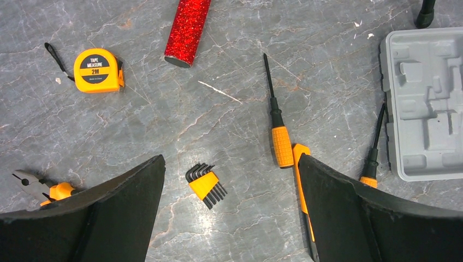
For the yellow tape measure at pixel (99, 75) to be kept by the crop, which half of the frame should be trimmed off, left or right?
right
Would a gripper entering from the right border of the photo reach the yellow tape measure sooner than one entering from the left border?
no
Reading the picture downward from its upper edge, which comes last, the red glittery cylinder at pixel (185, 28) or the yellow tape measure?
the yellow tape measure
